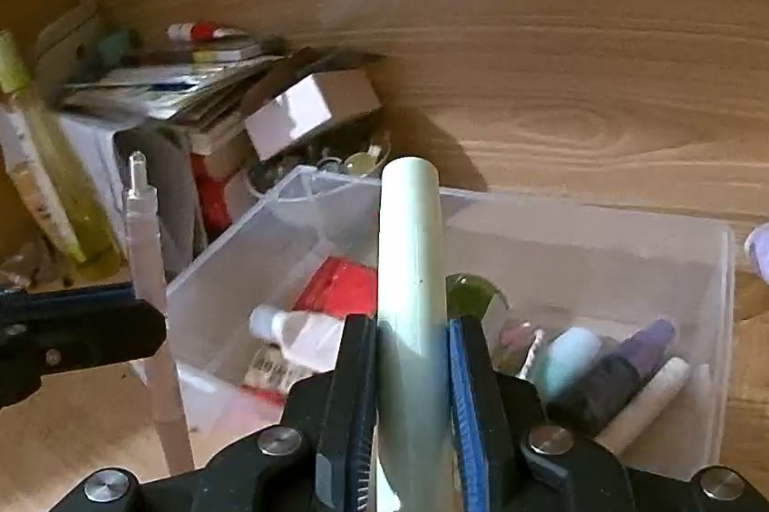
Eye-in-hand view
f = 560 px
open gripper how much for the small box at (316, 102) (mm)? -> 38 mm.
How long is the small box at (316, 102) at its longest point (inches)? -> 3.8 in.
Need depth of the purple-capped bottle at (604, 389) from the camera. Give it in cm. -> 23.4 cm.
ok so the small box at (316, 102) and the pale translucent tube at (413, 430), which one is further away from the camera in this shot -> The small box.
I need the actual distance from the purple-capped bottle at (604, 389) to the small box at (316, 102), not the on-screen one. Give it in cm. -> 25.1 cm.
